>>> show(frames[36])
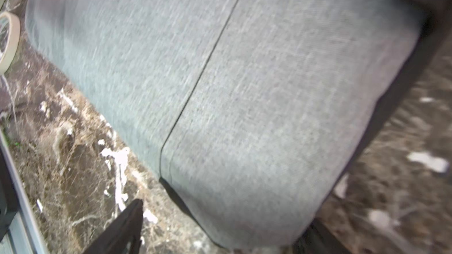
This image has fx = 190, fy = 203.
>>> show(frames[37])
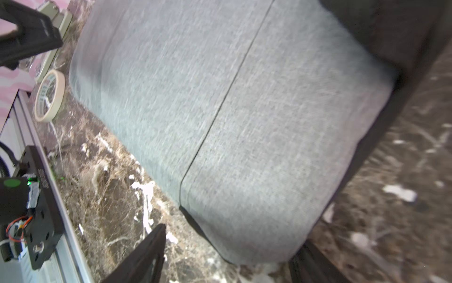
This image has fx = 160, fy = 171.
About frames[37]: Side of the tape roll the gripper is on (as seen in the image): right
